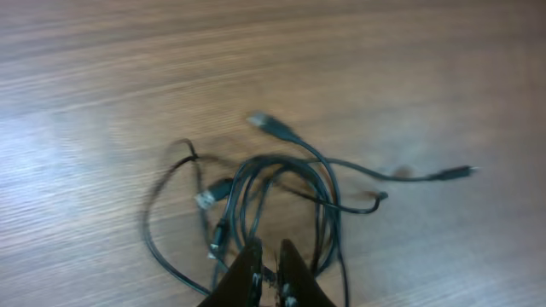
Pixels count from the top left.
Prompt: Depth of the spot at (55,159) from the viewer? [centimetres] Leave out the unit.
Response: 22

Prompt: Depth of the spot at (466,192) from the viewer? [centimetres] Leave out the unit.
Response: 29

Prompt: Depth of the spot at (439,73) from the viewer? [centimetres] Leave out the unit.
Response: 29

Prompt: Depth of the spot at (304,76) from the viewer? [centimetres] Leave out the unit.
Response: 26

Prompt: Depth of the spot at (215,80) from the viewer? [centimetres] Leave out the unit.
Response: 24

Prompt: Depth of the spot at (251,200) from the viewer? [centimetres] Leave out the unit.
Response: 25

